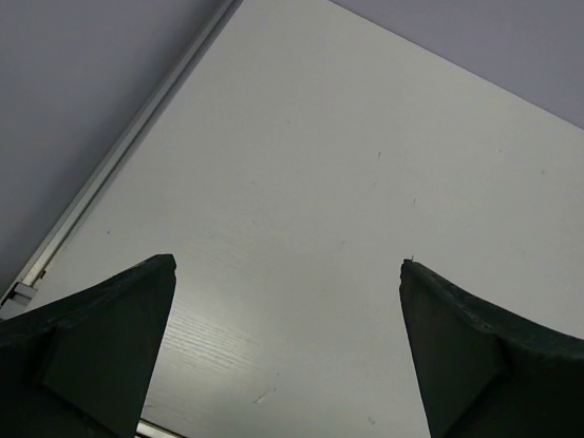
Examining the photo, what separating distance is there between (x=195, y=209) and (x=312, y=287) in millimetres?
171

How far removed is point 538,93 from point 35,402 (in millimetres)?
851

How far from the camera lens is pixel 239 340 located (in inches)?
18.20

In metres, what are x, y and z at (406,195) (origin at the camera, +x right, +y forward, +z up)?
(0.164, 0.593, 0.033)

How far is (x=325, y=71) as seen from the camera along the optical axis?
0.65 metres

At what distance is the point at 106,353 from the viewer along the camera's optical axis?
0.330 feet

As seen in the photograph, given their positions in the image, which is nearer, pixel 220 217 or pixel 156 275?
pixel 156 275

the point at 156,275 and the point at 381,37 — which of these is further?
the point at 381,37

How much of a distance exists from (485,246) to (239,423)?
1.339 ft

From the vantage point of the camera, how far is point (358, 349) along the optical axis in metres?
0.49

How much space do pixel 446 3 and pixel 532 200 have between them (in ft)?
1.13

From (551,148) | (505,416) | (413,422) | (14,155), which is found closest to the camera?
(505,416)

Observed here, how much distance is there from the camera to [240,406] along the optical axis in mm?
436

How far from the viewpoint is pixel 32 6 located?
336mm

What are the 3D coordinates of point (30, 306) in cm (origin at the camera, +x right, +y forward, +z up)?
(-26.9, 42.9, -9.0)

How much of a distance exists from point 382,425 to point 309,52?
0.54 m

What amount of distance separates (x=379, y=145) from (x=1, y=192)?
47.1 cm

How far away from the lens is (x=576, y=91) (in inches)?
27.36

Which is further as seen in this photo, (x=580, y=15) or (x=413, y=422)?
(x=580, y=15)

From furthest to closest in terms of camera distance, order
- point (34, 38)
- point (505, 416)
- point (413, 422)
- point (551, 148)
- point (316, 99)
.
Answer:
point (551, 148) → point (316, 99) → point (413, 422) → point (34, 38) → point (505, 416)

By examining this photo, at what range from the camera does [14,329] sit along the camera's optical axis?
8.2 cm

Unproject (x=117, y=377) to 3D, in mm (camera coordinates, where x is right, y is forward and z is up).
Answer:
(-45, 106, -40)

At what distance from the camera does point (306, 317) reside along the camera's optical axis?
490mm
